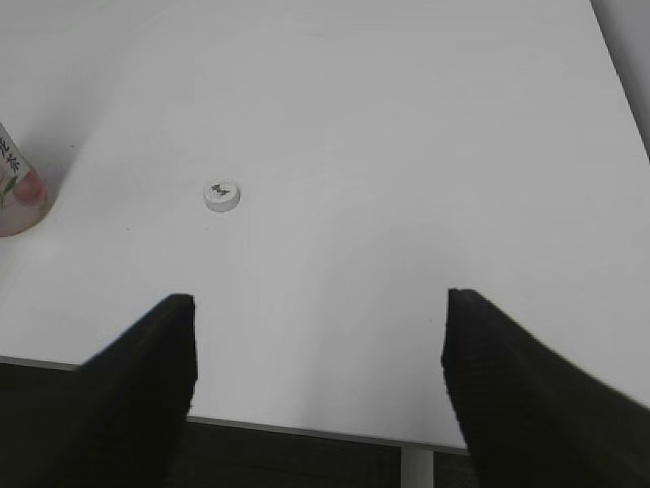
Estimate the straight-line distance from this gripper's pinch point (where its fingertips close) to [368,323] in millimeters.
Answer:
253

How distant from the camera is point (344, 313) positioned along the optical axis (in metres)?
0.371

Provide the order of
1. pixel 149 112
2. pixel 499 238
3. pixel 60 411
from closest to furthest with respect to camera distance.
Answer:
pixel 60 411
pixel 499 238
pixel 149 112

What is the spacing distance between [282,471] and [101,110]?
0.872 metres

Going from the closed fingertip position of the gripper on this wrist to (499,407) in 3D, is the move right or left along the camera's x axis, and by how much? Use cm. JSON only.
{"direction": "right", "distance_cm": 3.2}

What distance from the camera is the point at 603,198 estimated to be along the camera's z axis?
1.434ft

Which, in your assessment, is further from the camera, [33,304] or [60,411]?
[33,304]

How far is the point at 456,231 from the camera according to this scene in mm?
415

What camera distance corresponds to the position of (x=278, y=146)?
1.515ft

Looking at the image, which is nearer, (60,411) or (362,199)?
(60,411)

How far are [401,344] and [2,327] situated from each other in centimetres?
28.6

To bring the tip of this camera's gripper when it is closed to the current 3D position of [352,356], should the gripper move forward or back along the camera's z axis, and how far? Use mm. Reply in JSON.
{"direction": "forward", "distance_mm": 232}

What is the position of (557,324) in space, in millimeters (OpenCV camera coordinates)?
(170, 73, 371)

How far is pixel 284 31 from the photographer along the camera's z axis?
1.833ft

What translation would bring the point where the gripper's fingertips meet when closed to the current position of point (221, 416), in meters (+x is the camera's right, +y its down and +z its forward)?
(-0.068, 0.100, 0.208)

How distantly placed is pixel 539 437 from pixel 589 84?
0.536 meters

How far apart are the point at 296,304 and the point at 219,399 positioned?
84 millimetres

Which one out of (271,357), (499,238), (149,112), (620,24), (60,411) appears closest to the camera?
(60,411)

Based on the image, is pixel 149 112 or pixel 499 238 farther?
pixel 149 112

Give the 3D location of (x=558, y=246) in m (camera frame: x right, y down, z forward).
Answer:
(0.188, 0.017, 0.409)

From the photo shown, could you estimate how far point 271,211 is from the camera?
421 mm

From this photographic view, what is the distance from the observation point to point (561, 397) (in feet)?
0.247

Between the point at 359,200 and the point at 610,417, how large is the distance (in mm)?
364

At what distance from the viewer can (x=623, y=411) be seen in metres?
0.071

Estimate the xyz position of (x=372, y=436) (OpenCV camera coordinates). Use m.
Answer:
(0.029, 0.137, 0.324)

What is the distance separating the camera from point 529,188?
0.441m

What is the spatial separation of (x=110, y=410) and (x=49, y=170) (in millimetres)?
428
